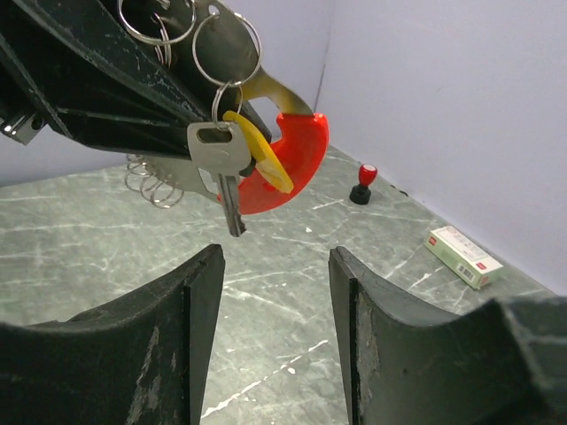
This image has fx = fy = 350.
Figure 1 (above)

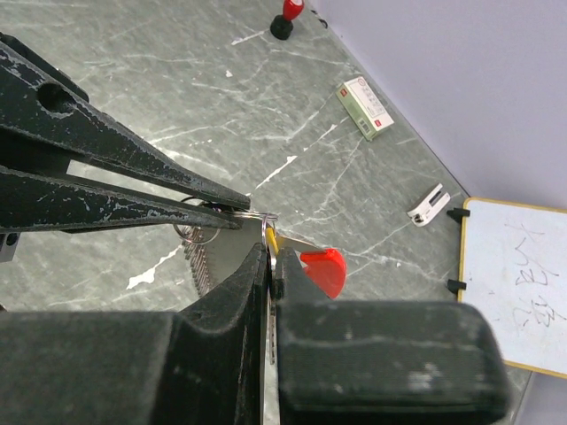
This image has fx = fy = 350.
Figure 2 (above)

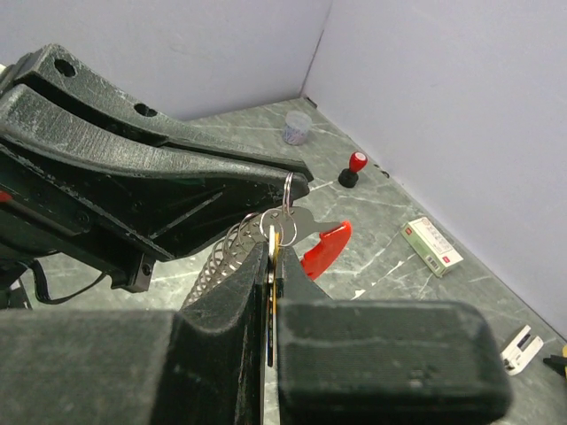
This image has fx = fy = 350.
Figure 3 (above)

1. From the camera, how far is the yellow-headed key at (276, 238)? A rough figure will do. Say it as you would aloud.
Fifteen centimetres
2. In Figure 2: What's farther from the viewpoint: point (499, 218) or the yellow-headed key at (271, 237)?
Point (499, 218)
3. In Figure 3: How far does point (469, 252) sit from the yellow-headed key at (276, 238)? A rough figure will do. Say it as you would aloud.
Sixty-nine centimetres
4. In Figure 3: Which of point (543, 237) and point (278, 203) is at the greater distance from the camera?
Point (543, 237)
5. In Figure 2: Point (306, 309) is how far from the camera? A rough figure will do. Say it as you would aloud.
Three centimetres
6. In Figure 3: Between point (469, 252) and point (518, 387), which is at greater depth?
Point (469, 252)
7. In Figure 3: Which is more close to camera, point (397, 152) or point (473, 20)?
Point (473, 20)
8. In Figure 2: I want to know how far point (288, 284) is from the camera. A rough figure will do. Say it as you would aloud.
Ten centimetres
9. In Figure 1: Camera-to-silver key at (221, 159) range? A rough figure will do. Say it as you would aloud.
Fourteen centimetres
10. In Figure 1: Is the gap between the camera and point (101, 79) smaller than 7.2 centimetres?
No
